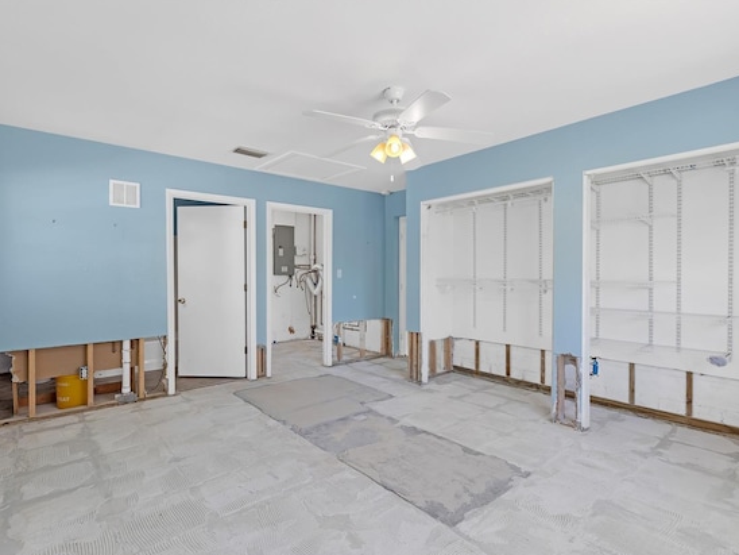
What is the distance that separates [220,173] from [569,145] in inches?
152

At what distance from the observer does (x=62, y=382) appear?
409cm

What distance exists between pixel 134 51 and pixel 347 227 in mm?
3911

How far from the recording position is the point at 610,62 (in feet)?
8.36

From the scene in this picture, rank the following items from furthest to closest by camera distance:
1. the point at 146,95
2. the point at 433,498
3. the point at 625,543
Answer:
the point at 146,95
the point at 433,498
the point at 625,543

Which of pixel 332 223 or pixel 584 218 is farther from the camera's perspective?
pixel 332 223

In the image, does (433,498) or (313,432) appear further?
(313,432)

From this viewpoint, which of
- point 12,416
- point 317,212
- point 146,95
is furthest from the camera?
point 317,212

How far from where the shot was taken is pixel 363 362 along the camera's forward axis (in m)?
6.15

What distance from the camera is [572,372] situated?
12.2ft

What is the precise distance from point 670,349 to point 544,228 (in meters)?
1.74

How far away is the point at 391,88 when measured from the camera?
110 inches

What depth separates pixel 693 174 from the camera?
139 inches

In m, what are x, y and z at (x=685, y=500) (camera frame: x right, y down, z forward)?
(1.89, 1.33, 2.37)

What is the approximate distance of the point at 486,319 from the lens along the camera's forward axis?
5.20m

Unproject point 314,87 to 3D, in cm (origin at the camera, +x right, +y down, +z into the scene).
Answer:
(-38, -134, 286)

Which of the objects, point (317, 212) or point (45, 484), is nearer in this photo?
point (45, 484)

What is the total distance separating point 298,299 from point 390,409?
4.67m

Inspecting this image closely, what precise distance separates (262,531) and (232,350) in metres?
3.34

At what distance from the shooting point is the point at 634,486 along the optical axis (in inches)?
99.6

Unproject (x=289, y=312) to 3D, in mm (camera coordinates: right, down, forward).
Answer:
(-1600, 702, 8141)

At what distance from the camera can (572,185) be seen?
11.9 feet

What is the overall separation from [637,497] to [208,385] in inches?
173
